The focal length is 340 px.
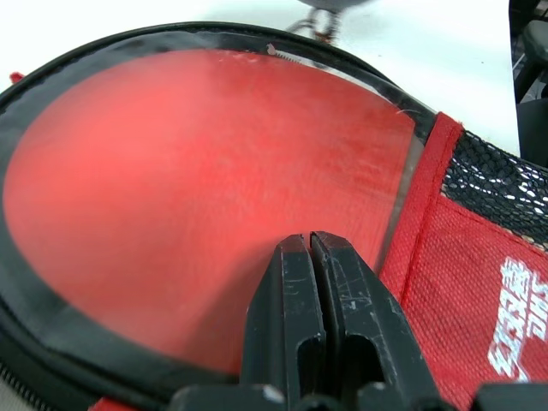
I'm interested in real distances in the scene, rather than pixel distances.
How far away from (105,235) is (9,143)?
0.176ft

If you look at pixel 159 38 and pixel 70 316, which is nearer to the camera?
pixel 70 316

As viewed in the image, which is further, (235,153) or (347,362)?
(235,153)

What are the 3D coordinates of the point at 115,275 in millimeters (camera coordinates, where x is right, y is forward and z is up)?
(-44, 93, -19)

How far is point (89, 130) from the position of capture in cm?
12.3

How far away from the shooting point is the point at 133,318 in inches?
3.41

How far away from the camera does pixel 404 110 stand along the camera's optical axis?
15.5 centimetres

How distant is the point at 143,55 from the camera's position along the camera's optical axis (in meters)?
0.149

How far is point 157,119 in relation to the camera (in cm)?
13.2

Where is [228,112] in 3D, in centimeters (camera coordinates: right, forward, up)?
(-1.9, 13.8, 3.9)

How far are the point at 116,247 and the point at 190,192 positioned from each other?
0.028 metres

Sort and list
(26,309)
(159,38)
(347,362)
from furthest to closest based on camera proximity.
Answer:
1. (159,38)
2. (26,309)
3. (347,362)

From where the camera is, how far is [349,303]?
0.065 metres

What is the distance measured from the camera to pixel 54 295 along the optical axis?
8.7 cm

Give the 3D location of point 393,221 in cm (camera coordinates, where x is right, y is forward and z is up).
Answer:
(4.0, 11.4, -0.5)

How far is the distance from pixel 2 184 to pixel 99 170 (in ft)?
0.094

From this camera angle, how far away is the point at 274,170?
0.123 m

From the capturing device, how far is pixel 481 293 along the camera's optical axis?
104 mm

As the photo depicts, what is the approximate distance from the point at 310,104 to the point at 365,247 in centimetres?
7.1

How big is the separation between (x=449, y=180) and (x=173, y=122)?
0.360 ft

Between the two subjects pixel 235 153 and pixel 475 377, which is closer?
pixel 475 377

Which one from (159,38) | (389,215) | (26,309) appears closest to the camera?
(26,309)
